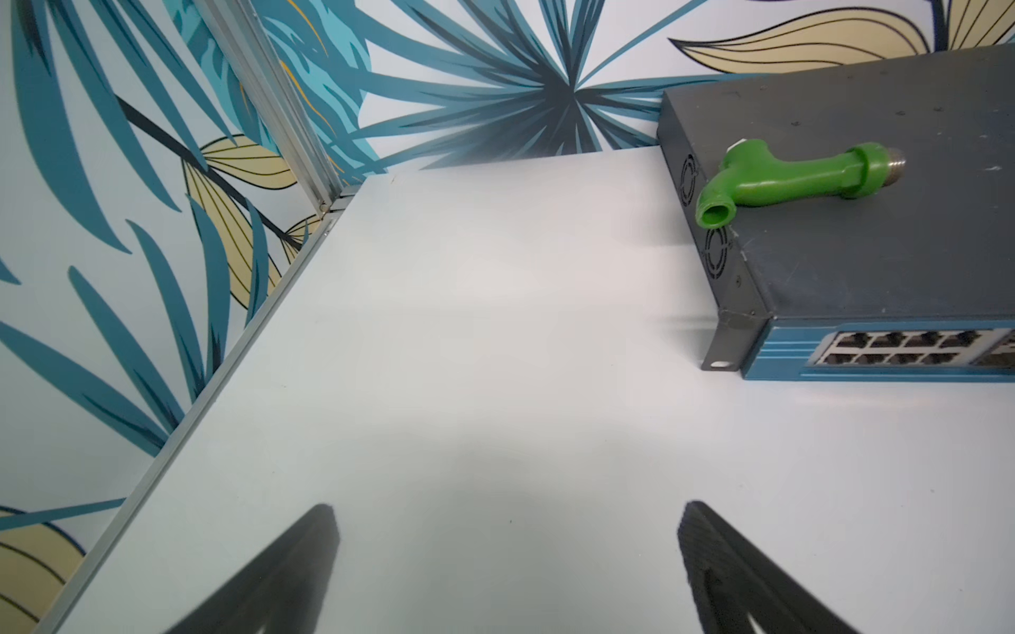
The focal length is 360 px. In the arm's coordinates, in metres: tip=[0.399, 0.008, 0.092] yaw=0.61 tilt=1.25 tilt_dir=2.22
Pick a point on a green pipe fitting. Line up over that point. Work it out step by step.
Green pipe fitting: at (756, 179)
Spot straight below the gripper: (528, 581)
Gap right in the picture: about 0.144 m
Gap up in the picture: about 0.166 m
Picture right, in the arm's axes = (cos(yaw), sin(yaw)) = (cos(0.61), sin(0.61)) = (0.820, 0.573)
Picture up, in the arm's axes = (-sin(yaw), cos(yaw)) = (-0.573, 0.820)
Move = gap right * picture right + gap up * picture up = 0.144 * (0.820, 0.573) + 0.166 * (-0.573, 0.820) = (0.023, 0.219) m
Goal = tip + move = (0.399, 0.008) + (0.023, 0.219) = (0.422, 0.227) m
Distance to move = sqrt(0.023^2 + 0.219^2) = 0.220 m
Lined up already (within 0.02 m)? 0.220 >= 0.02, so no
